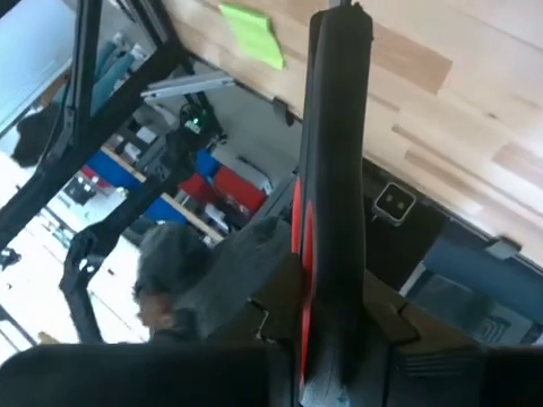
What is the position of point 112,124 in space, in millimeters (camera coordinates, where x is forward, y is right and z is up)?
(588, -252, 125)

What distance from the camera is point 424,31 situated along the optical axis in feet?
0.921

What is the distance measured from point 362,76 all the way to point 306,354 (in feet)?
0.197

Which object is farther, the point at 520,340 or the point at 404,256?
the point at 520,340

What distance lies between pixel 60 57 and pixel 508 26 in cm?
454.8

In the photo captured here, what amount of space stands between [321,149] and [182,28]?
568 millimetres

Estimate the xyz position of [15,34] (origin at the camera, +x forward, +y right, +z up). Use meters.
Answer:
(3.653, -2.521, 1.665)

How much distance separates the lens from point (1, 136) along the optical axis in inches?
149.35

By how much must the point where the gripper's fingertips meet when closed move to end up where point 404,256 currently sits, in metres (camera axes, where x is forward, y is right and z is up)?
(0.417, 0.179, -0.057)

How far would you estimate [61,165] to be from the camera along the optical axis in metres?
0.556

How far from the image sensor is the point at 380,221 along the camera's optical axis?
0.512 metres

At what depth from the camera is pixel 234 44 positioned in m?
0.495

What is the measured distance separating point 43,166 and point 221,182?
285.1 centimetres

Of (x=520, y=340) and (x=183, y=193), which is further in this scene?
(x=183, y=193)

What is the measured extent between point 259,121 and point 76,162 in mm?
2517

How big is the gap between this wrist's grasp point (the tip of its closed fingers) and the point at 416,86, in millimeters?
286

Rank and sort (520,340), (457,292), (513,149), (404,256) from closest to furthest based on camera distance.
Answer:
1. (513,149)
2. (404,256)
3. (520,340)
4. (457,292)

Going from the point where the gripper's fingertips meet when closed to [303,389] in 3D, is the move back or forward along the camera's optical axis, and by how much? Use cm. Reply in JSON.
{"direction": "back", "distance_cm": 2.8}

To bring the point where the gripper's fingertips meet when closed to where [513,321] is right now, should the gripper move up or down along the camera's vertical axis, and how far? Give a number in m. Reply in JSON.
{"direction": "down", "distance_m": 0.483}

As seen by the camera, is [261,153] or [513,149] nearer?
[513,149]

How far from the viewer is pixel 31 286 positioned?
3.854m

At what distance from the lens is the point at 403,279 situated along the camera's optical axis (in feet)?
1.740

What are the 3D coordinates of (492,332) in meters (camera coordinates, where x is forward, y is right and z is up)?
(1.537, 0.951, -0.557)

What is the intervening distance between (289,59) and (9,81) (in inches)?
169.58

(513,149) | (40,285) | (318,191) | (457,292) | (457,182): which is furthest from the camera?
(40,285)

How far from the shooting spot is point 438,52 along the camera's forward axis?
0.288 meters

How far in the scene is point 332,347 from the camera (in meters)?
0.075
